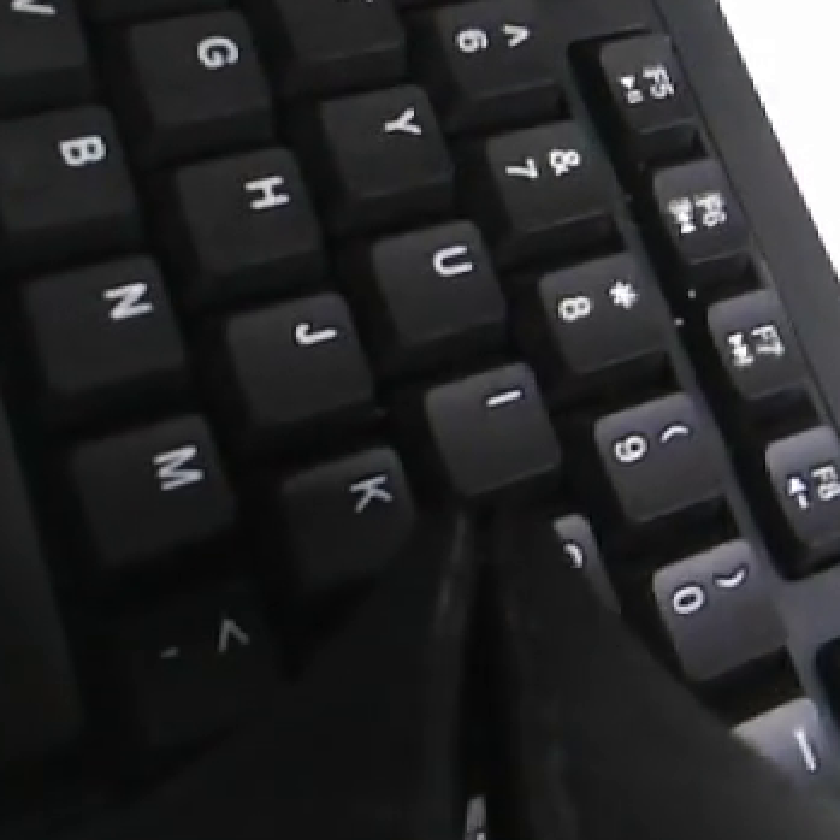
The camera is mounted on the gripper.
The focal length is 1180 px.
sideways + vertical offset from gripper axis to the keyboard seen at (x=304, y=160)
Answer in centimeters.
Left by 2.1 centimeters; up by 4.2 centimeters.

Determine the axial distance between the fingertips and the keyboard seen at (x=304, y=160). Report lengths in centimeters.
Approx. 4.3 centimeters.

